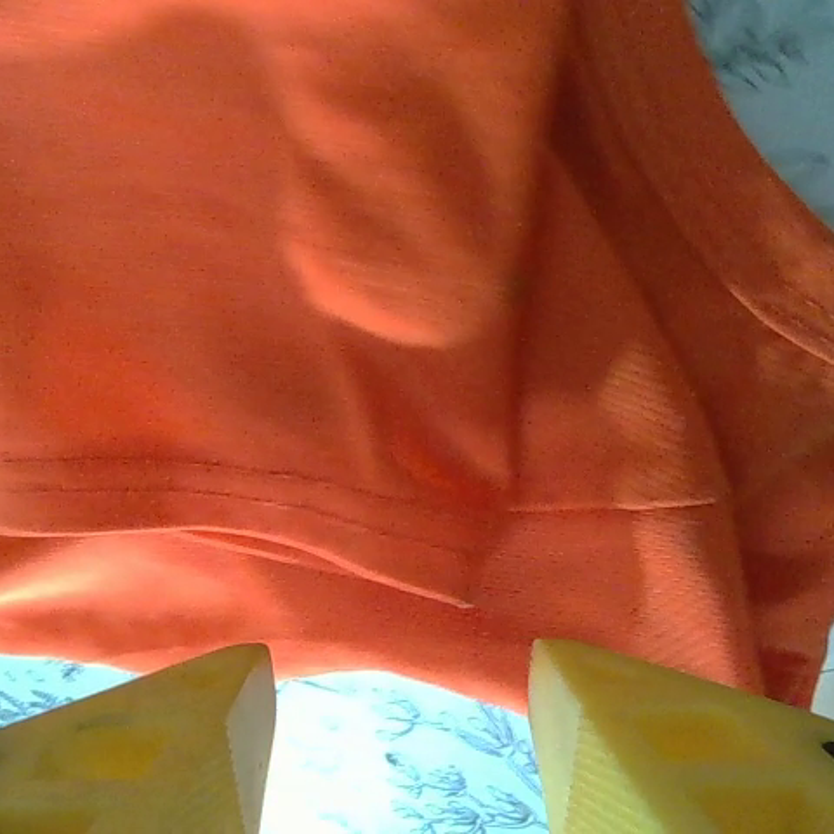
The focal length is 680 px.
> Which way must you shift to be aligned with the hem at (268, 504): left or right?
left
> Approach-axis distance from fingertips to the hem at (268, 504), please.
1.7 inches
